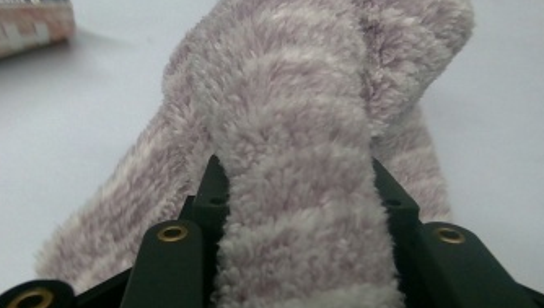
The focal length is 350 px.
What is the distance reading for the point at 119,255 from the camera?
0.312ft

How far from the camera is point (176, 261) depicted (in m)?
0.064

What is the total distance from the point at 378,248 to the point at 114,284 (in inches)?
2.08

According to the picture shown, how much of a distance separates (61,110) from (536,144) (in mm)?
220

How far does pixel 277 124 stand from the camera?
78mm

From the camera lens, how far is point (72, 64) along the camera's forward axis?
181mm

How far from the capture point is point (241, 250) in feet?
0.225

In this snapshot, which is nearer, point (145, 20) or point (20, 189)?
point (20, 189)

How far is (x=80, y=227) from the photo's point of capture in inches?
3.84

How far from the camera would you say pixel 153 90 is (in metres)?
0.173

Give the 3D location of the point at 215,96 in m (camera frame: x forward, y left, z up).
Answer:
(0.092, 0.015, 0.015)

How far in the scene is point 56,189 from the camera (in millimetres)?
140

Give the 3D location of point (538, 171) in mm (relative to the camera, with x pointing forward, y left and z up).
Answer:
(155, -115, -8)

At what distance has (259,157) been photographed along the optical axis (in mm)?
76

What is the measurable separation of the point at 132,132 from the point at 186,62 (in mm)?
62

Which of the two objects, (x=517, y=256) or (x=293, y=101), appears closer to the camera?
(x=293, y=101)

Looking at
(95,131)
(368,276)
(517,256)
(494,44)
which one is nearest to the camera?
(368,276)

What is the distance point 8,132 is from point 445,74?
8.42 inches

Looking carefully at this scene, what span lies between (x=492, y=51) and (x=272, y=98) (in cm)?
17.4

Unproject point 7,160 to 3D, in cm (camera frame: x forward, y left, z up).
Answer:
(14.7, 11.4, -0.3)

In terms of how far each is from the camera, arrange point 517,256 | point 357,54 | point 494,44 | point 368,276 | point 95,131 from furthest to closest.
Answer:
1. point 494,44
2. point 95,131
3. point 517,256
4. point 357,54
5. point 368,276

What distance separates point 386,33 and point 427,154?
52 millimetres

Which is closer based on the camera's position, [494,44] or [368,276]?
[368,276]
